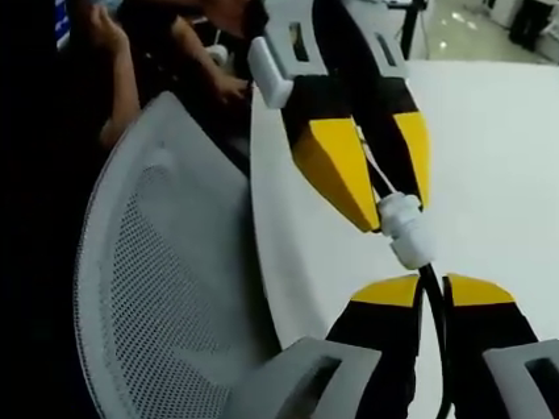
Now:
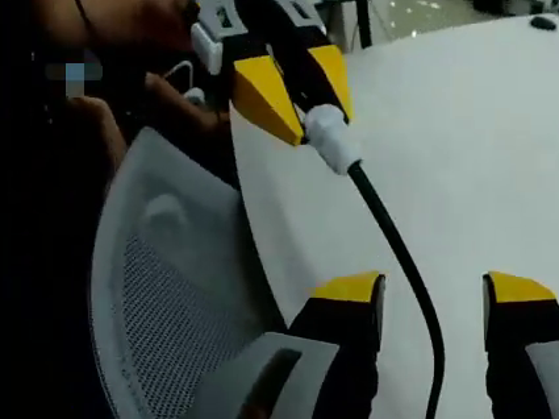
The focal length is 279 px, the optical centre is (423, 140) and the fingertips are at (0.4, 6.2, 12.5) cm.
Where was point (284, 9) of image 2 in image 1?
[369, 46]
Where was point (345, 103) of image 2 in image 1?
[423, 188]
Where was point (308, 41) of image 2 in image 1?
[394, 103]
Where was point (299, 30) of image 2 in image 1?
[384, 83]
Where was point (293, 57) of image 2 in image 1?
[375, 121]
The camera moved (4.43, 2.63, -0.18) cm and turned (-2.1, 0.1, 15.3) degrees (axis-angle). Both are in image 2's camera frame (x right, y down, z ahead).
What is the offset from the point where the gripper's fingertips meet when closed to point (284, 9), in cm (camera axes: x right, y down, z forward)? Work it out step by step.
Same point in image 1: (369, 46)
Lens distortion: too large to triangulate
Estimated depth ≈ 14.1 cm
Right of the camera ≈ -8.4 cm
Down from the camera ≈ -8.0 cm
Offset = (right, down, depth) - fingertips = (-8.4, -8.0, 14.1) - (0.4, 6.2, 12.5) = (-8.8, -14.2, 1.6) cm
Between the fingers? no
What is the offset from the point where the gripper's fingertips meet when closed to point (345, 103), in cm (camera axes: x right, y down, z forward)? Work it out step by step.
Same point in image 1: (423, 188)
Lens distortion: small
Without the rotation = (423, 188) rotated by (2.1, -0.1, -15.3) degrees = (434, 176)
Shift in x = 434 - 345 = 89 px
Pixels from centre = 434 - 423 = 11 px
Depth = (focal length * move right - pixels from centre * move ahead) / shift = (279 * 4.43 - 11 * (-0.18)) / 89 = (1235.97 - (-1.98)) / 89 = 1237.95 / 89 = 13.9 cm
Right of the camera = (x - centre x) * depth / focal length = (345 - 423) * 13.9 / 279 = -3.9 cm
Down from the camera = (y - centre y) * depth / focal length = (103 - 140) * 13.9 / 279 = -1.8 cm
Offset = (right, down, depth) - fingertips = (-3.9, -1.8, 13.9) - (0.4, 6.2, 12.5) = (-4.3, -8.0, 1.4) cm
Between the fingers? no
